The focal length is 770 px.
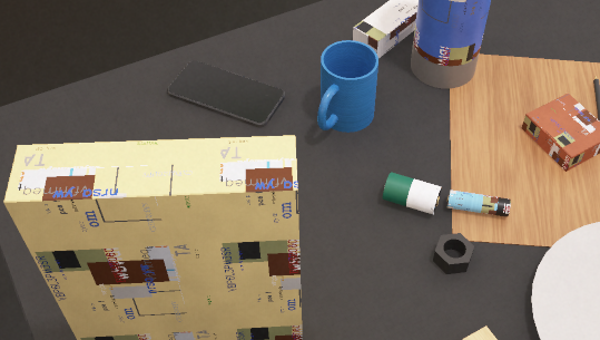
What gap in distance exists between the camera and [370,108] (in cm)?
94.0

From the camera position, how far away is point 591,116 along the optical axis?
0.93 metres

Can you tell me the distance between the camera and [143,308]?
2.127 ft

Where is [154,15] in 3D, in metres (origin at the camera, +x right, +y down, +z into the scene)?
(-0.396, -0.421, 2.141)

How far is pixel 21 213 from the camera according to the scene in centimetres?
54.1

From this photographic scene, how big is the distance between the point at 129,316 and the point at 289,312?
13.5cm

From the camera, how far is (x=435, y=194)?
0.85 m

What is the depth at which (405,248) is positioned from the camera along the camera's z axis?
33.24 inches

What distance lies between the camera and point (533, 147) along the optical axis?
0.93 m

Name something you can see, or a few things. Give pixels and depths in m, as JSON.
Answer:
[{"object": "box", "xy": [168, 251], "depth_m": 0.585}, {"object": "battery", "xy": [479, 203], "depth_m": 0.856}, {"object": "mug", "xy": [347, 93], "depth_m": 0.903}]

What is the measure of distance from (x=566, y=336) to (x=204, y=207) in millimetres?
423

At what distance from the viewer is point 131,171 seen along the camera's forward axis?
54.6 cm

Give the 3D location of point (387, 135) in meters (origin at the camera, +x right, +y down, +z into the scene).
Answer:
(0.110, -0.043, 0.951)
